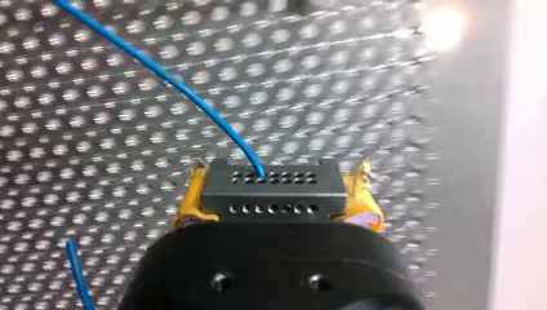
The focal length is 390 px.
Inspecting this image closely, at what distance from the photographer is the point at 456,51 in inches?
11.38

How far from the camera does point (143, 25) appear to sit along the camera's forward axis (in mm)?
278

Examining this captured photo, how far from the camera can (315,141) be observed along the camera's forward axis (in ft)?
1.049

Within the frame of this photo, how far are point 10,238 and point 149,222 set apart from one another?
127 millimetres

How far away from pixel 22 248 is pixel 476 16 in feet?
1.353

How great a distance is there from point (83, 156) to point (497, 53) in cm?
32.7

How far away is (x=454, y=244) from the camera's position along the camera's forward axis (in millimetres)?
339

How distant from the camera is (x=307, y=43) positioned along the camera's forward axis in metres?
0.297

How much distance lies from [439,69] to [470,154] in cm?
7.4

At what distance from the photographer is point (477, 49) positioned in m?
0.287

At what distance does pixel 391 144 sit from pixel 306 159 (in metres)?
0.070

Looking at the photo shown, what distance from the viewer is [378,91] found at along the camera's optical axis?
0.303 m

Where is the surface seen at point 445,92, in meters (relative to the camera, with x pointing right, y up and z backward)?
(0.131, 0.056, -0.299)

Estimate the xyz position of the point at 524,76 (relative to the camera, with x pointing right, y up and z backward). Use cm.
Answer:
(19.5, 6.9, -30.5)

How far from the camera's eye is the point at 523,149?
1.061 feet

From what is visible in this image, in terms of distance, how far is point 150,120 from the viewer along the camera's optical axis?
0.299 m

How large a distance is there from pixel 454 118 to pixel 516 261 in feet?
0.514

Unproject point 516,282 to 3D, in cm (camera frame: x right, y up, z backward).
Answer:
(22.5, -10.8, -36.3)
